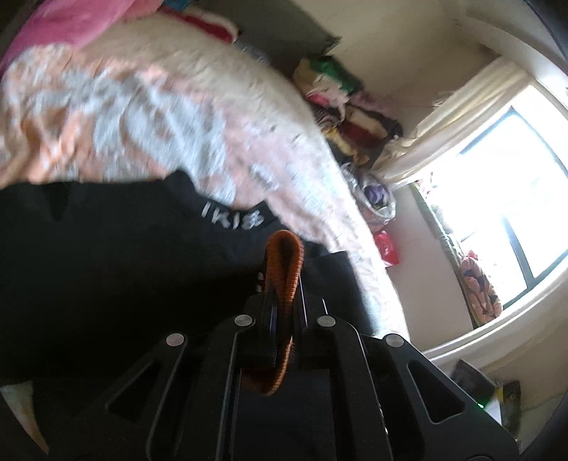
**Question:** Along the viewing direction, how far away is point (246, 272) (mm)? Just the number.
**Answer:** 226

**Question:** I'd like the distance from the camera to the black garment seen at (117, 255). Use mm. Just the number.
**Answer:** 134

**Question:** Find the distance between point (337, 155) and the camera. Use mm. Just the number.
**Answer:** 1619

**Question:** How do point (272, 176) and point (332, 75) compare, which is closer to the camera?
**Answer:** point (272, 176)

